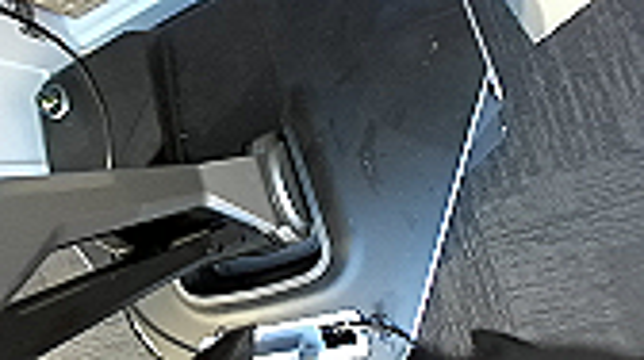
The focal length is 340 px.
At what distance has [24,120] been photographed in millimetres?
617

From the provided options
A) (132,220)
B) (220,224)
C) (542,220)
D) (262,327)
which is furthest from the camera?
(542,220)

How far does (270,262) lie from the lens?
46.9 centimetres

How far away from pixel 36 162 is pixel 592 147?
40.18 inches

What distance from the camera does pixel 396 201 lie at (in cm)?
39.4

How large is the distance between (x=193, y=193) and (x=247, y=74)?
0.943 ft

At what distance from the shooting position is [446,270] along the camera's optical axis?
0.68m

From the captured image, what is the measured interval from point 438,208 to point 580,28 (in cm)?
49.7

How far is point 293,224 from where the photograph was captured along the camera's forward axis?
0.36 m

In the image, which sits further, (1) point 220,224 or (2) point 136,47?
(2) point 136,47

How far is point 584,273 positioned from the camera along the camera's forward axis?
24.34 inches

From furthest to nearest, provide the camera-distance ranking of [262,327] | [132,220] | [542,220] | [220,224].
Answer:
[542,220] > [262,327] > [220,224] > [132,220]

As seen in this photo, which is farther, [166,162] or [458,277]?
[458,277]

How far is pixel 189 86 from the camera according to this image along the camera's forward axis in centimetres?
52.0

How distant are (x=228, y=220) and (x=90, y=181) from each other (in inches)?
5.05

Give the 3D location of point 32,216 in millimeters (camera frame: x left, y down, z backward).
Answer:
(124, 15, -147)

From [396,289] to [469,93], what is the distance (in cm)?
23.8

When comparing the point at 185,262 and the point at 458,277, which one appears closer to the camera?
the point at 185,262

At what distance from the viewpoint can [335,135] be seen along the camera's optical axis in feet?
1.37

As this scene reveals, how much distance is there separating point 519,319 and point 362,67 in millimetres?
589

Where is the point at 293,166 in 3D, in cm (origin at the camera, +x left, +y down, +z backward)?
(2.3, -1.9, -39.0)

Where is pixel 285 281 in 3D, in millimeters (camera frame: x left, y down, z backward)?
(33, 120, -407)

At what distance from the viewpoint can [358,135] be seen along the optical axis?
409 millimetres
